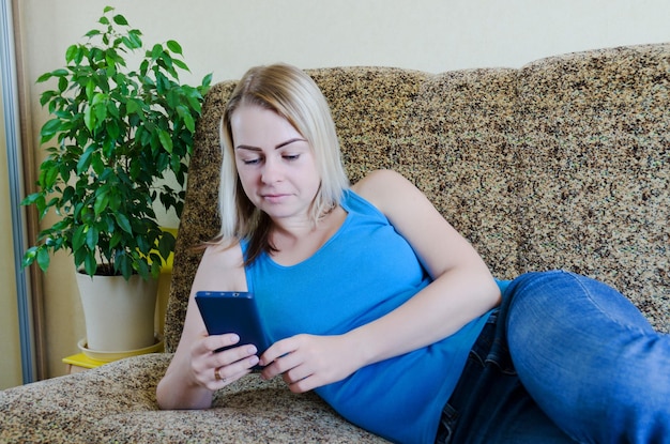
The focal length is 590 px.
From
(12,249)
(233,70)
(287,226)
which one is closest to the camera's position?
(287,226)

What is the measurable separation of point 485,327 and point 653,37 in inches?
32.3

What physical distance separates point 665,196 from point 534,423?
1.66 feet

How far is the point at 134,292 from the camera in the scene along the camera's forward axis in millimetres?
1753

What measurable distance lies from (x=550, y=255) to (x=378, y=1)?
86 cm

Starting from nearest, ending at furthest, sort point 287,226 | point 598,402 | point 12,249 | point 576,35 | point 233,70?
point 598,402 < point 287,226 < point 576,35 < point 233,70 < point 12,249

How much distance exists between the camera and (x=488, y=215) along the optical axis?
45.4 inches

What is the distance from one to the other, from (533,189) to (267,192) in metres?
0.50

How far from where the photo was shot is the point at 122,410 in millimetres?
944

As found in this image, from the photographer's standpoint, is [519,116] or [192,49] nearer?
[519,116]

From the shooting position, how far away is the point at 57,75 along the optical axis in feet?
5.42

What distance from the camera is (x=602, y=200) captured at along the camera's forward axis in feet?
3.46

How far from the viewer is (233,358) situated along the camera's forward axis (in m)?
0.81

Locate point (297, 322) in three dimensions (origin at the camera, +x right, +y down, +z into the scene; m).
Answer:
(-0.06, 0.17, 0.99)

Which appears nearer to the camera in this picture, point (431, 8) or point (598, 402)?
point (598, 402)

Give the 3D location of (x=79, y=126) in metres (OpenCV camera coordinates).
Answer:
(-0.73, -0.27, 1.67)

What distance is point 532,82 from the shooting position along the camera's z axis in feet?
3.76

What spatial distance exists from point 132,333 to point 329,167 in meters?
1.00

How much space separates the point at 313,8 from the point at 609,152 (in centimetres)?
96

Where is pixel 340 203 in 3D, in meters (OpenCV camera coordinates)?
(0.01, -0.04, 1.13)

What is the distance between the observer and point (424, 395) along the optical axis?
900 millimetres

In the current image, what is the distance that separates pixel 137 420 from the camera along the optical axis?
0.85m
